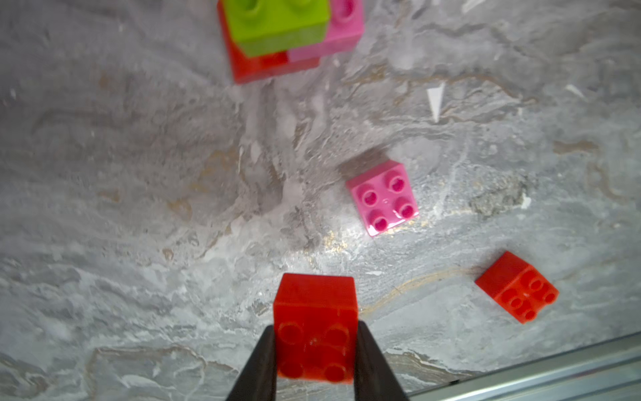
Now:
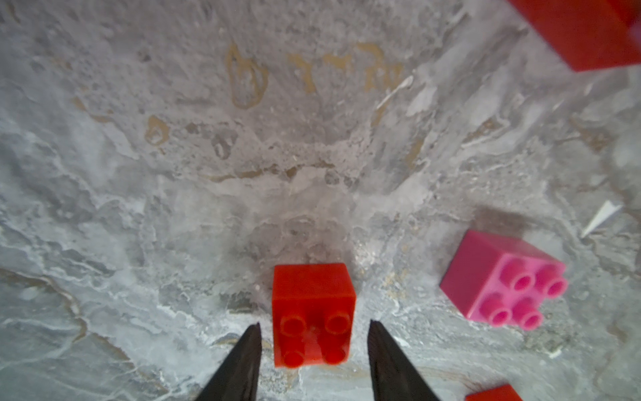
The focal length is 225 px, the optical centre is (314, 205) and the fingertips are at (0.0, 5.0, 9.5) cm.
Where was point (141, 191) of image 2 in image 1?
[180, 282]
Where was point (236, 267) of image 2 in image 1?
[242, 290]
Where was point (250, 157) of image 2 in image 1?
[207, 236]
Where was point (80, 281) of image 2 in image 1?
[187, 338]
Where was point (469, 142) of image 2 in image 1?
[297, 145]
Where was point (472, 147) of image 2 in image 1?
[301, 145]
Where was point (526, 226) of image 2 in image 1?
[383, 150]
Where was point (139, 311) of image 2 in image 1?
[219, 339]
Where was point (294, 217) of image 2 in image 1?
[247, 247]
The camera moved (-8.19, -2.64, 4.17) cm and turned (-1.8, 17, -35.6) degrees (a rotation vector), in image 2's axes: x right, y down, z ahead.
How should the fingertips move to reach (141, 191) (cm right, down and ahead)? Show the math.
Same point in image 1: (180, 282)
Lens distortion: small
With the camera's turn undone = (180, 282) rotated by (1.8, -17, 35.6) degrees = (44, 153)
Disparity in x = 44 - 141 = -97 px
Pixels from centre = 44 - 314 = -270 px
Depth = (focal length · move right - pixels from centre · move ahead) / disparity = (225 · (-8.19) - (-270) · 4.17) / (-97) = (-1842.75 - (-1125.9)) / (-97) = -716.85 / (-97) = 7.4 cm
Right of the camera = (x - centre x) · depth / focal length = (141 - 314) · 7.4 / 225 = -5.7 cm
Down from the camera = (y - centre y) · depth / focal length = (191 - 205) · 7.4 / 225 = -0.5 cm
From the fingertips = (right, down, depth) - fingertips = (-5.7, -0.5, 7.4) - (0.0, 5.0, 9.5) = (-5.7, -5.5, -2.1) cm
Between the fingers? no
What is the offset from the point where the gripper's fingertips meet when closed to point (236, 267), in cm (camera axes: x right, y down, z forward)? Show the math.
Same point in image 1: (242, 290)
Lens distortion: small
With the camera's turn undone = (242, 290) rotated by (1.8, -17, 35.6) degrees = (119, 207)
Disparity in x = 119 - 236 = -117 px
Pixels from centre = 119 - 314 = -195 px
Depth = (focal length · move right - pixels from centre · move ahead) / disparity = (225 · (-8.19) - (-195) · 4.17) / (-117) = (-1842.75 - (-813.15)) / (-117) = -1029.6 / (-117) = 8.8 cm
Right of the camera = (x - centre x) · depth / focal length = (236 - 314) · 8.8 / 225 = -3.1 cm
Down from the camera = (y - centre y) · depth / focal length = (267 - 205) · 8.8 / 225 = 2.4 cm
From the fingertips = (right, down, depth) - fingertips = (-3.1, 2.4, 8.8) - (0.0, 5.0, 9.5) = (-3.1, -2.6, -0.7) cm
Between the fingers? no
